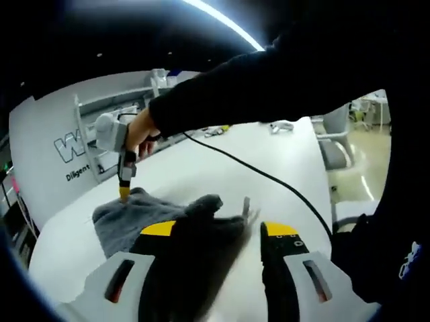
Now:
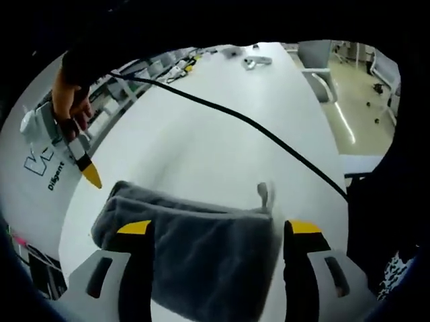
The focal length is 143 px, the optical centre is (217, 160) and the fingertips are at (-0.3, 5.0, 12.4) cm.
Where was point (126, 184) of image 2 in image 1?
[142, 191]
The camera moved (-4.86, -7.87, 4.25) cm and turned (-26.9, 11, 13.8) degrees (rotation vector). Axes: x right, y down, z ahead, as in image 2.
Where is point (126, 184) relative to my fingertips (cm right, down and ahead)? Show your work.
Same point in image 1: (142, 191)
Lens distortion: noticeable, but triangulation still works here
With the camera's turn undone = (142, 191) rotated by (26.9, -11, -13.8) degrees = (107, 145)
Disparity in y = 145 - 184 = -39 px
Pixels from centre = 145 - 160 = -15 px
Depth = (focal length * move down - pixels from centre * move ahead) / disparity = (143 * (-7.87) - (-15) * 4.25) / (-39) = (-1125.41 - (-63.75)) / (-39) = -1061.66 / (-39) = 27.2 cm
Right of the camera ≈ -20.4 cm
Down from the camera ≈ 5.5 cm
From the fingertips = (right, down, depth) - fingertips = (-20.4, 5.5, 27.2) - (-0.3, 5.0, 12.4) = (-20.1, 0.5, 14.8) cm
Between the fingers? no
